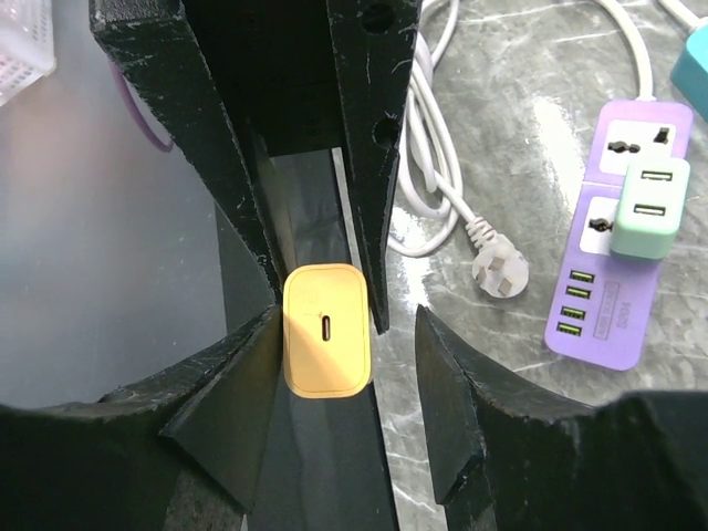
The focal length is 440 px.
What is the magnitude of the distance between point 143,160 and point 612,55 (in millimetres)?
437

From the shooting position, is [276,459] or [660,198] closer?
[660,198]

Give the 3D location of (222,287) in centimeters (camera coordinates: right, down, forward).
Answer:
(-12.1, 2.1, 37.9)

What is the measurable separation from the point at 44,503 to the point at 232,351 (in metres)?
0.06

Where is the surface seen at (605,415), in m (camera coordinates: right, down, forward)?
(0.021, 0.013, 0.036)

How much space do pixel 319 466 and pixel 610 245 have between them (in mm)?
240

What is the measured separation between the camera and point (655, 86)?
0.28 metres

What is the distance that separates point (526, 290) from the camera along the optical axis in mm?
287

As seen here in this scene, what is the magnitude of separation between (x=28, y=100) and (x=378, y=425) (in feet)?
2.04

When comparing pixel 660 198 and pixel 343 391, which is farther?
pixel 660 198

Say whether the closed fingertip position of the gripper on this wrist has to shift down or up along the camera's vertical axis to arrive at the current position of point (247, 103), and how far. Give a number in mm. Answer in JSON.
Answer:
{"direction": "up", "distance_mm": 71}

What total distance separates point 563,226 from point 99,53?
571 mm

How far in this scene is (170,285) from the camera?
40.4cm

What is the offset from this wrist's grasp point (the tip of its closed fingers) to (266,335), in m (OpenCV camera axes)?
(-0.022, 0.002, -0.026)

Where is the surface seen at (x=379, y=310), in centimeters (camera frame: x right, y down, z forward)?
(0.7, 1.7, 16.1)

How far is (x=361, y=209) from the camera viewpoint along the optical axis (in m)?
0.14

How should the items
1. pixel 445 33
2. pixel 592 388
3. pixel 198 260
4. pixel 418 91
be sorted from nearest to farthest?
pixel 592 388, pixel 418 91, pixel 445 33, pixel 198 260

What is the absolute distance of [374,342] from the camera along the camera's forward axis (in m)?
0.32

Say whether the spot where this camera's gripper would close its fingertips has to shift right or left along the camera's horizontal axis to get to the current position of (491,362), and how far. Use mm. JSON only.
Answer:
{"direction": "right", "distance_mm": 34}

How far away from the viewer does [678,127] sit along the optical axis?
0.806ft

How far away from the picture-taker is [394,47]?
0.341 ft

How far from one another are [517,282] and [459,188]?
0.262 ft

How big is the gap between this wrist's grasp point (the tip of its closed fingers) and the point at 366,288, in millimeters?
14

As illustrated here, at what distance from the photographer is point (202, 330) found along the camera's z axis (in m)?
0.38

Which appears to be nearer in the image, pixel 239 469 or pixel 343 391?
pixel 239 469

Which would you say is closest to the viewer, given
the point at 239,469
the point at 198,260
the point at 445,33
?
the point at 239,469

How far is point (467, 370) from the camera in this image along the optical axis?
0.09 m
